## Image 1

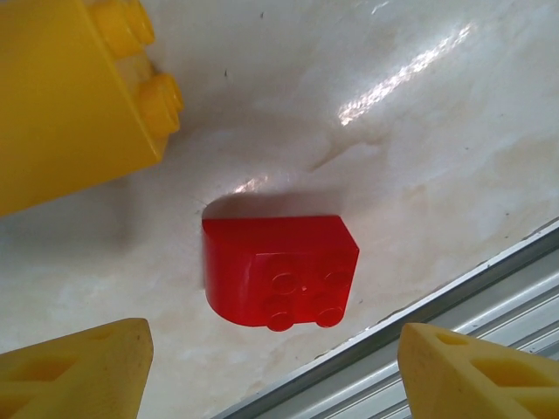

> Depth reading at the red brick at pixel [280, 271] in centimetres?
10.3 cm
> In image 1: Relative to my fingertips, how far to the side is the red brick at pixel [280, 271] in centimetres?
0.1 cm to the right
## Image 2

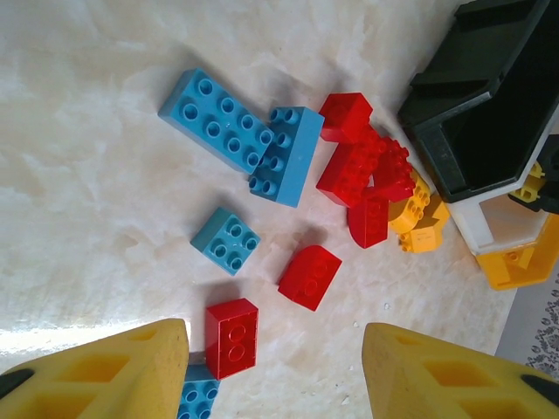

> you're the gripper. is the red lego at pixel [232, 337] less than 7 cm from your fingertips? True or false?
False
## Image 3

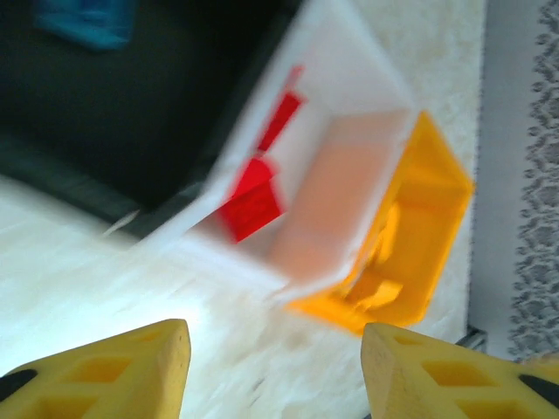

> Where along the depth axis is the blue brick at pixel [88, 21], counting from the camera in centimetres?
17.2 cm
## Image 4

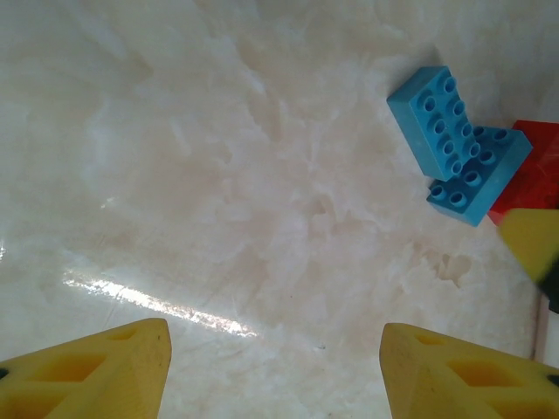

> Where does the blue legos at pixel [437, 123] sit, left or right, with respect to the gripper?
Right
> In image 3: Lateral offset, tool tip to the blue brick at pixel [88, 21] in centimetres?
9.5 cm to the left
